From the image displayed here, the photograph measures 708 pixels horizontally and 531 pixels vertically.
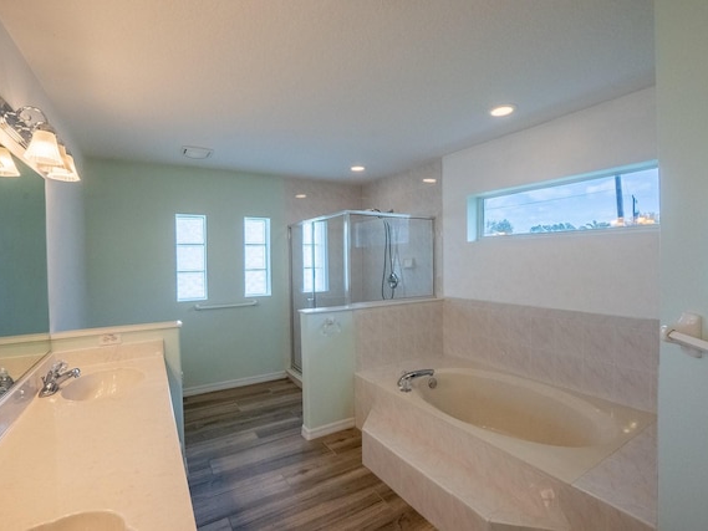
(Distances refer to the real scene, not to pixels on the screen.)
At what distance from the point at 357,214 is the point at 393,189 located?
963 mm

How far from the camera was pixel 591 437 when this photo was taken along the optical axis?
204 centimetres

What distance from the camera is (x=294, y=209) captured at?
432 cm

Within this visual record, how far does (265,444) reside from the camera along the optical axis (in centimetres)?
278

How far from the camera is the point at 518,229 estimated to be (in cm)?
289

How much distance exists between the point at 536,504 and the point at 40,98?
327cm

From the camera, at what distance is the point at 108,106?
7.48 feet

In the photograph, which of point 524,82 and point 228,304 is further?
point 228,304

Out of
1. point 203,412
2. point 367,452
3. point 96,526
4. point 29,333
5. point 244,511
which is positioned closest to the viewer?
point 96,526

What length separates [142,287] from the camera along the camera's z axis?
3620 mm

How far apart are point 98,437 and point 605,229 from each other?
2.87m

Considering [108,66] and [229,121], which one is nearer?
[108,66]

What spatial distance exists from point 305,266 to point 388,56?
8.81 ft

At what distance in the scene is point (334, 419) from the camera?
296 centimetres

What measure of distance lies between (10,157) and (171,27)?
83cm

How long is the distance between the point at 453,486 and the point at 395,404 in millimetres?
751

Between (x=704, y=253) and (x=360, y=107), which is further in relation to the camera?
(x=360, y=107)

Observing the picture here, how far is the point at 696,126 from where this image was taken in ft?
3.01

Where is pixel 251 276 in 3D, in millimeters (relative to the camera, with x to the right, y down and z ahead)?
(-1176, 129, 4152)

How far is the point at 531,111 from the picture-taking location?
233 centimetres

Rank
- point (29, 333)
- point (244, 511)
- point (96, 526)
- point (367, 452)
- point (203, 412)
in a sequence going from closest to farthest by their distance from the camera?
point (96, 526) < point (29, 333) < point (244, 511) < point (367, 452) < point (203, 412)

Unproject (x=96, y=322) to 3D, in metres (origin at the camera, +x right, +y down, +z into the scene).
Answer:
(-2.42, 0.54, 3.45)

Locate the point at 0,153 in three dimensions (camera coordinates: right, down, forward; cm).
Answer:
(-132, -42, 139)
